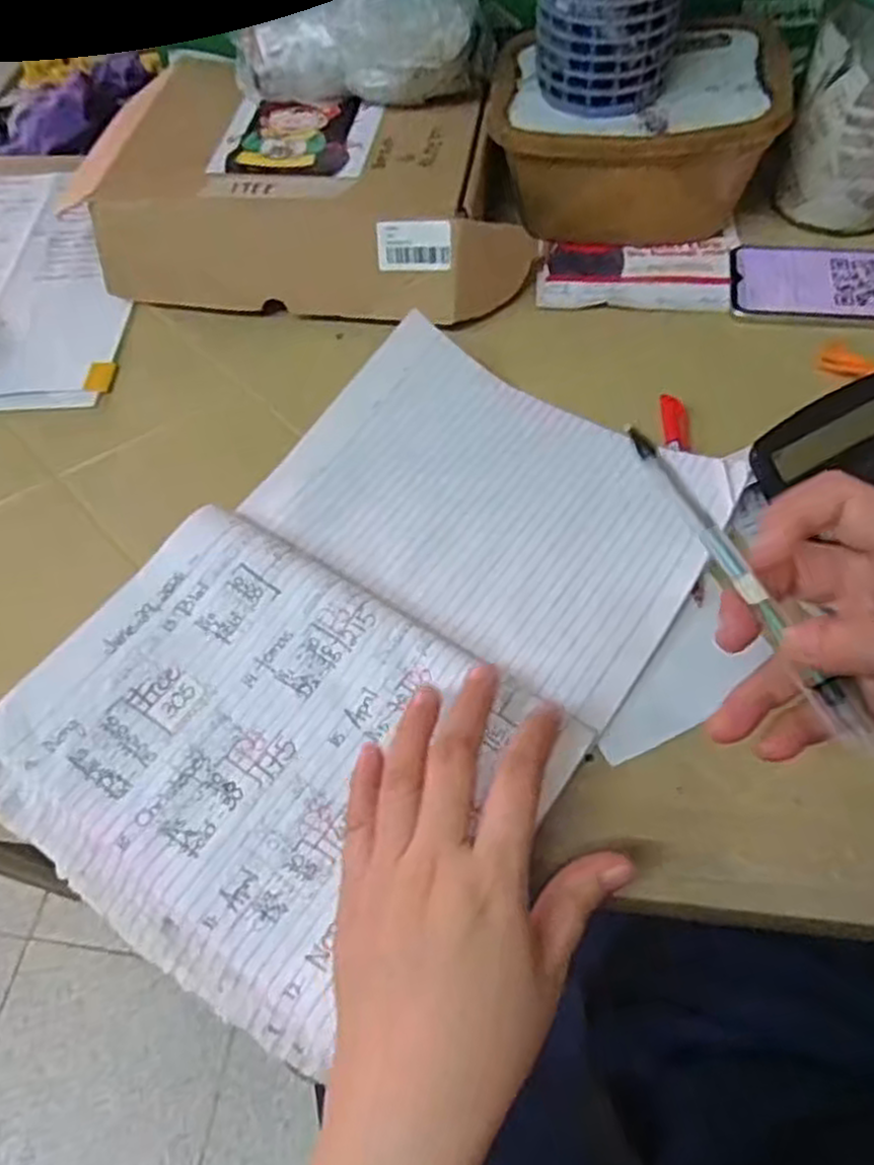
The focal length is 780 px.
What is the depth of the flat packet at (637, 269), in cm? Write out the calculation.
Edges: (538, 270), (731, 270)
Actual size ≈ 14.0 cm
Apparent size = 731 - 538 = 193 px
Depth = focal length · actual size / apparent size = 780 · 14.0 / 193 = 56.6 cm
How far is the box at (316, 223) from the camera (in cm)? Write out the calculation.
Edges: (64, 203), (537, 246)
Actual size ≈ 35.0 cm
Apparent size = √((537 - 64)² + (246 - 203)²) = 475 px
Depth = focal length · actual size / apparent size = 780 · 35.0 / 475 = 57.5 cm
